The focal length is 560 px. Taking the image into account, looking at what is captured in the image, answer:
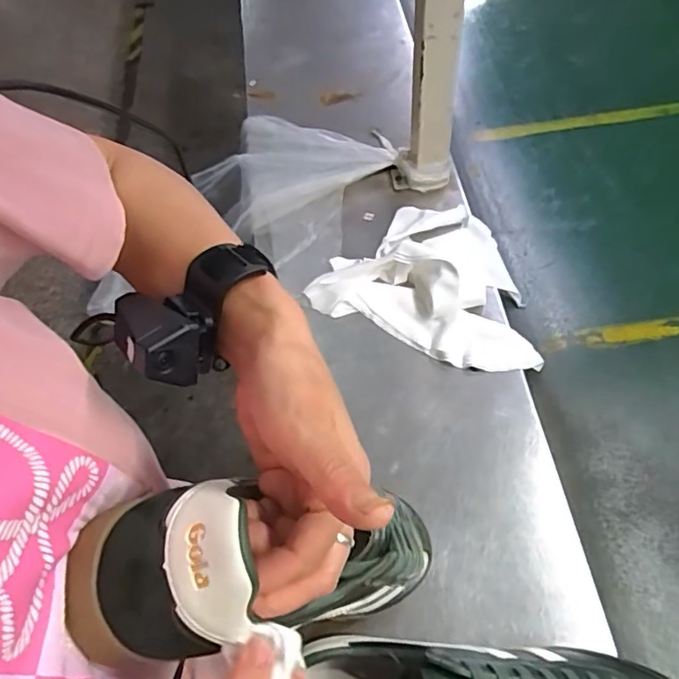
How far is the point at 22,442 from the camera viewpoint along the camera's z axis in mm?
249

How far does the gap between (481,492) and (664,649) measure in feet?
0.620

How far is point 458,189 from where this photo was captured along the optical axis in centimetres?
73.4

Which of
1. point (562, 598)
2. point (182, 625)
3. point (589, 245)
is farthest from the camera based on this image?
point (589, 245)

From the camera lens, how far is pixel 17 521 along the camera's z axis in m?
0.237

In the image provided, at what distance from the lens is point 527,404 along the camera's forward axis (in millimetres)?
565

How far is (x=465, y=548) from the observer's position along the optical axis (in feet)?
1.627

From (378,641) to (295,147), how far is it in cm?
61.4

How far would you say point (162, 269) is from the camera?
0.332 m

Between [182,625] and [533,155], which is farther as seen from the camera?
[533,155]

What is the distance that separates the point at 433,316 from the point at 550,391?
5.78 inches

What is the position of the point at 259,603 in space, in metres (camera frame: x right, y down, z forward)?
(-0.036, 0.117, 0.250)

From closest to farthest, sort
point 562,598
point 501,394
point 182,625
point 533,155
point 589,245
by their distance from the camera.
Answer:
point 182,625
point 562,598
point 501,394
point 589,245
point 533,155

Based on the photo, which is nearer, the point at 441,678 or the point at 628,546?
the point at 441,678

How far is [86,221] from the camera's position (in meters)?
0.310

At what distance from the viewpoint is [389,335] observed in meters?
0.619

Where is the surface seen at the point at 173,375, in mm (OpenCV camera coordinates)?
(-84, 18, 285)

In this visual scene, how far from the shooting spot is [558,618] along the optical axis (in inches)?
18.18

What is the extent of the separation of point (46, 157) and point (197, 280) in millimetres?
103

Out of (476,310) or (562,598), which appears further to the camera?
(476,310)

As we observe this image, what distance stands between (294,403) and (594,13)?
1.035 metres

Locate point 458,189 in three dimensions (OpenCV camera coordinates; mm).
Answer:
(155, -196, 734)

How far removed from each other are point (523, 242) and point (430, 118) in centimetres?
19.6
